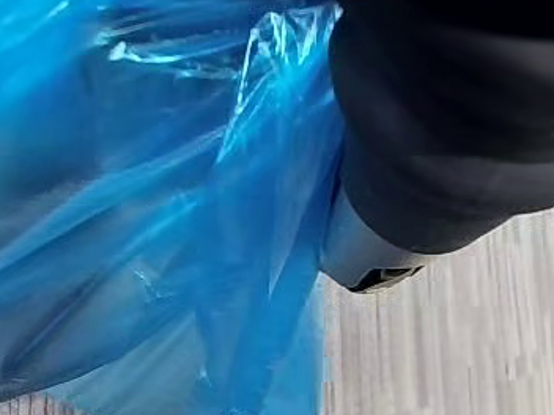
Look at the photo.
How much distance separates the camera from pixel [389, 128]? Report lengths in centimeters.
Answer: 6.9 centimeters
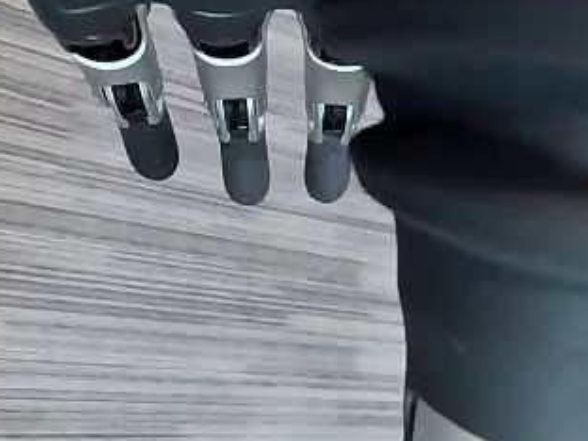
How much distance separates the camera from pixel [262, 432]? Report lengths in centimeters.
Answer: 53.4 centimeters
